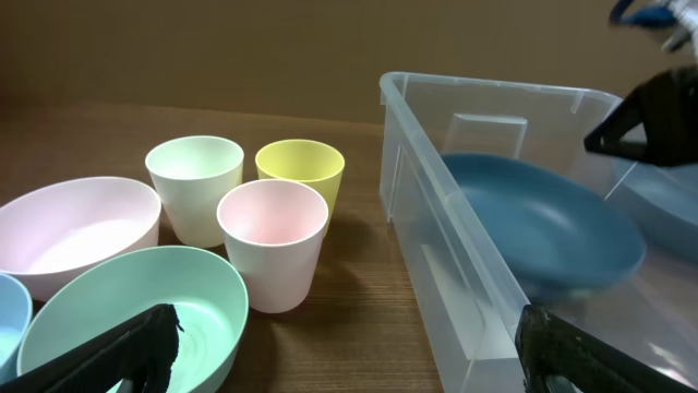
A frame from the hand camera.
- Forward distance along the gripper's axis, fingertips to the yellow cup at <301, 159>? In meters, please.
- 0.251 m.
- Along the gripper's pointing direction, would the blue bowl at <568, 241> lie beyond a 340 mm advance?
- No.
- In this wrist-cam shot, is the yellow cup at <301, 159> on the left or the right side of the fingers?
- Left.
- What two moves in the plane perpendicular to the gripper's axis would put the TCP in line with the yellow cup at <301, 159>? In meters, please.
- Left 0.047 m; down 0.046 m.
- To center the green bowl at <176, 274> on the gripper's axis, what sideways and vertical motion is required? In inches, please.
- Left 5.1 in; down 3.7 in.
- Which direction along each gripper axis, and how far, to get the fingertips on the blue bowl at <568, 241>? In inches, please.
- Right 8.3 in; down 4.6 in; forward 8.5 in.
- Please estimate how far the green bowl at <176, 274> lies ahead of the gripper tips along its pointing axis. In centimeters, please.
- 13.8 cm.
